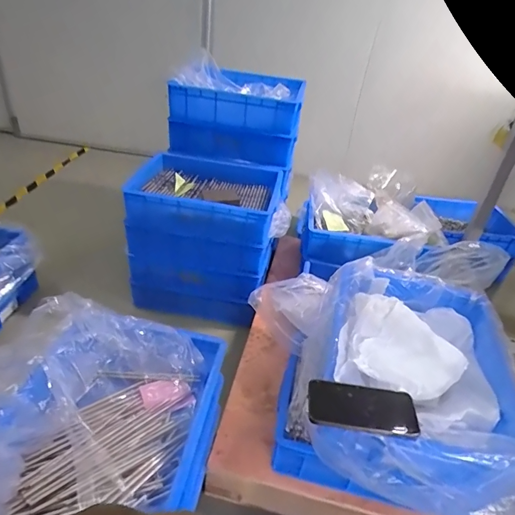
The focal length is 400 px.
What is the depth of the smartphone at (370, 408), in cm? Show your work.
Opposite edges: (308, 400), (417, 417)
Actual span across the view ≈ 16.7 cm
Apparent span = √((417 - 308)² + (417 - 400)²) = 110 px
Distance from the camera = focal length × actual span / apparent span = 400 × 16.7 / 110 = 60.7 cm
